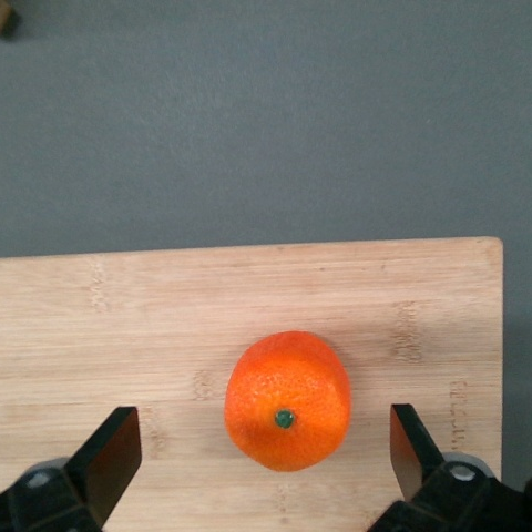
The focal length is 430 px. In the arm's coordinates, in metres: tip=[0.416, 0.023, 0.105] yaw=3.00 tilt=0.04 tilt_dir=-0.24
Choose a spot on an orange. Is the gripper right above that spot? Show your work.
Orange: at (288, 396)
Going straight down, the gripper lands at: (275, 394)
Offset right in the picture: about 0.006 m
Offset up in the picture: about 0.000 m
Picture right, in the arm's axes = (cos(yaw), sin(yaw)) = (cos(3.00), sin(3.00)) = (-0.990, 0.141)
Picture up, in the arm's axes = (-sin(yaw), cos(yaw)) = (-0.141, -0.990)
Move = offset right * picture right + offset up * picture up = 0.006 * (-0.990, 0.141) + 0.000 * (-0.141, -0.990) = (-0.006, 0.001) m
Goal = tip + move = (0.416, 0.023) + (-0.006, 0.001) = (0.410, 0.024) m
Length of the move = sqrt((-0.006)^2 + 0.001^2) = 0.006 m
Lined up (within 0.02 m)? 0.006 < 0.02, so yes
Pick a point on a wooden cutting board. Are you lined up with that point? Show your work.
Wooden cutting board: at (72, 337)
Going straight down, the gripper lands at: (275, 394)
Offset right in the picture: about -0.128 m
Offset up in the picture: about 0.015 m
Picture right, in the arm's axes = (cos(yaw), sin(yaw)) = (cos(3.00), sin(3.00)) = (-0.990, 0.141)
Picture up, in the arm's axes = (-sin(yaw), cos(yaw)) = (-0.141, -0.990)
Move = offset right * picture right + offset up * picture up = -0.128 * (-0.990, 0.141) + 0.015 * (-0.141, -0.990) = (0.125, -0.033) m
Goal = tip + move = (0.416, 0.023) + (0.125, -0.033) = (0.541, -0.010) m
Length of the move = sqrt(0.125^2 + (-0.033)^2) = 0.129 m
Lined up (within 0.02 m)? 0.129 >= 0.02, so no
